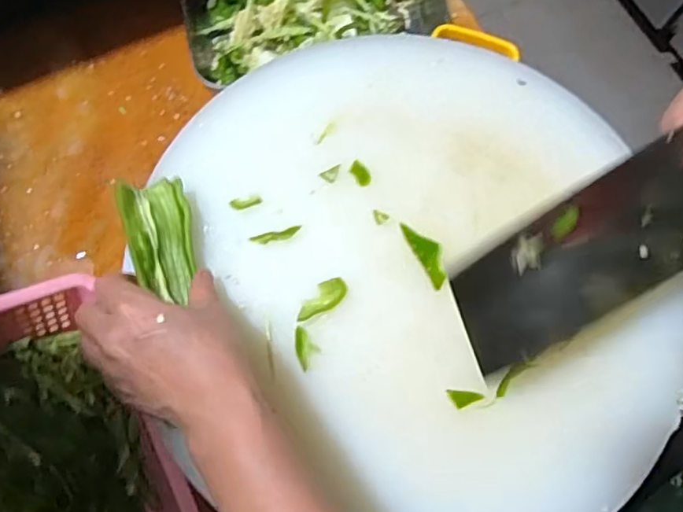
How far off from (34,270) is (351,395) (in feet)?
0.992

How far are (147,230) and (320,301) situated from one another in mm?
130

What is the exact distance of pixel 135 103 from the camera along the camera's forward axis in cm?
54.2

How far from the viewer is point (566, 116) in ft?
1.501

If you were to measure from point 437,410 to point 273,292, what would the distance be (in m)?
0.139

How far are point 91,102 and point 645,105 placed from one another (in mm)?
1266

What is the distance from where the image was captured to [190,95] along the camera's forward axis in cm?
55.2

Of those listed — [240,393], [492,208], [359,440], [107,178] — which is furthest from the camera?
[107,178]

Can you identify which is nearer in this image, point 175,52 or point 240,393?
point 240,393

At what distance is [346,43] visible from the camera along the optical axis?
0.468m

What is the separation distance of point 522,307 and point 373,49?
235mm

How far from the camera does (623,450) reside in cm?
39.8

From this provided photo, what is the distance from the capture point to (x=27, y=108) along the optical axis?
20.91 inches

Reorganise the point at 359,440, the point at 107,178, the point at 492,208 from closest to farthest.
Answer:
the point at 359,440 → the point at 492,208 → the point at 107,178

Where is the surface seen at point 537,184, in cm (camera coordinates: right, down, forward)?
(14.5, -5.3, 43.7)

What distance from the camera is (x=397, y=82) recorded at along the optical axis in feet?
1.521

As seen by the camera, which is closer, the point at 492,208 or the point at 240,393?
the point at 240,393

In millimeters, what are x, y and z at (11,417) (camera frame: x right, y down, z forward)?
(-230, 113, 387)

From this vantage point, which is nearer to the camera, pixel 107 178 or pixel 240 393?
pixel 240 393

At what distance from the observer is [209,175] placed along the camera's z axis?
0.429 m

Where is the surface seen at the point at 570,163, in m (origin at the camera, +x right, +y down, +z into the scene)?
(0.169, -0.069, 0.439)

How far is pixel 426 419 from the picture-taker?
0.397 meters

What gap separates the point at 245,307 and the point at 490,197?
7.79 inches
